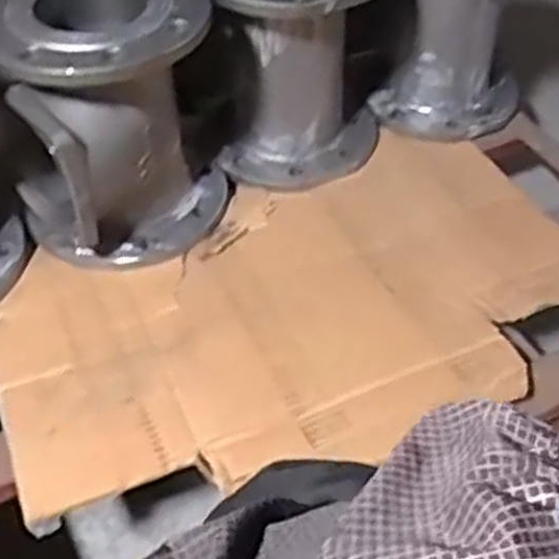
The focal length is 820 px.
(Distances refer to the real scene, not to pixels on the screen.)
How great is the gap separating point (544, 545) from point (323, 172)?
0.787 meters

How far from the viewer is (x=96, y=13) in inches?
32.89

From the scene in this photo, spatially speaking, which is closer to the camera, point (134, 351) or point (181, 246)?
point (134, 351)

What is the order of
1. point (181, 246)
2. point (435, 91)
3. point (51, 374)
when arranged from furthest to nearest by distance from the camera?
1. point (435, 91)
2. point (181, 246)
3. point (51, 374)

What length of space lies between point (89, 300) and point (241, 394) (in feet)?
0.642

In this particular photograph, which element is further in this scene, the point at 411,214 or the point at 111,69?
the point at 411,214

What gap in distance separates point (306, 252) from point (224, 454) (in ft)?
0.817

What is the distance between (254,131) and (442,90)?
0.248 metres

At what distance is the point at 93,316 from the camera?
828mm

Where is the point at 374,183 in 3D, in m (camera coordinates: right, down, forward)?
(0.111, -0.112, 0.945)

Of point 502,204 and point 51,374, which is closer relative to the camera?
point 51,374

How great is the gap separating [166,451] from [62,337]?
0.559ft

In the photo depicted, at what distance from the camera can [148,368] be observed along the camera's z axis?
783 millimetres

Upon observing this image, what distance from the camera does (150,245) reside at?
0.880m

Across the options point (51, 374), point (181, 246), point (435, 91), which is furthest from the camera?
point (435, 91)

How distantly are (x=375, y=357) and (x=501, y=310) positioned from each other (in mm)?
134

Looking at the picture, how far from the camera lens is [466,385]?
75.8 cm

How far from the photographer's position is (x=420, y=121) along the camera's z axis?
1.041m

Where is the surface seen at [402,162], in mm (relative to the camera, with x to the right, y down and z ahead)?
(148, -142, 978)

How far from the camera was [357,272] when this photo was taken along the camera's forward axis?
2.822 ft

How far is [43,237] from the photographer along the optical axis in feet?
2.914

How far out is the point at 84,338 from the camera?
807mm

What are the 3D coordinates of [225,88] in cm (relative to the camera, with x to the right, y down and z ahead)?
(-6.1, -21.7, 93.1)
